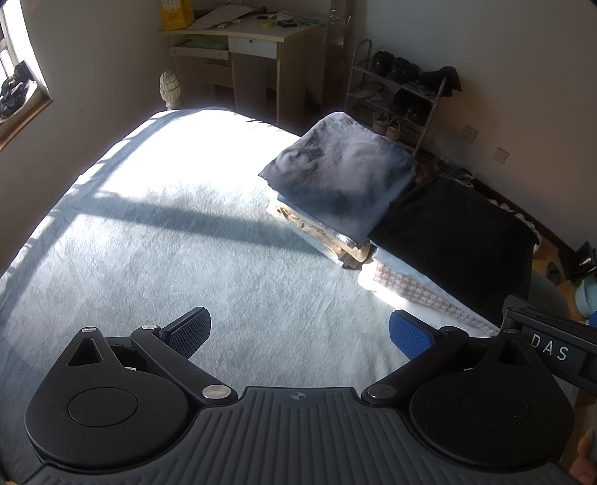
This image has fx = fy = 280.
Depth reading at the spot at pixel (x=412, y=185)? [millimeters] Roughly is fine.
506 millimetres
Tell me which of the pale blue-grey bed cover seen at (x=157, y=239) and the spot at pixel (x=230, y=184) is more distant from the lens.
the spot at pixel (x=230, y=184)
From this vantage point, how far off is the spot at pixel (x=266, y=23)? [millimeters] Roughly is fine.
967 millimetres
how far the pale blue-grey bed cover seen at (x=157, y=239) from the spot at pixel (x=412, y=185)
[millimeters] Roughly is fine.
561 millimetres
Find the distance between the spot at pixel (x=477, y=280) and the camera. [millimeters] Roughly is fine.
360 millimetres
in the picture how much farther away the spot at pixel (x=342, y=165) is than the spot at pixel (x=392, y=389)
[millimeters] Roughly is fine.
463 millimetres
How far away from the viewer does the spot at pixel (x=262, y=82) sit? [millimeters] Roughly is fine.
1374 millimetres
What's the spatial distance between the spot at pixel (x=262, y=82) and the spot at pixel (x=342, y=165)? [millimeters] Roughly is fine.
1180 millimetres
